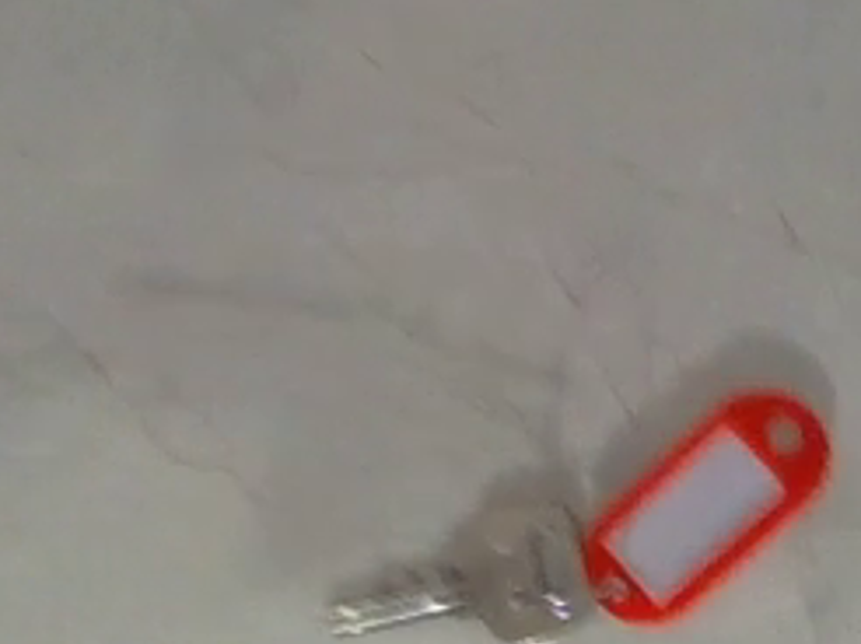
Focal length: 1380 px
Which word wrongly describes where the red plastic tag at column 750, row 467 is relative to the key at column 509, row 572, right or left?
Left
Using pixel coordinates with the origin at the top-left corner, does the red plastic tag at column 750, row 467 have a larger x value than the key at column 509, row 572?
Yes
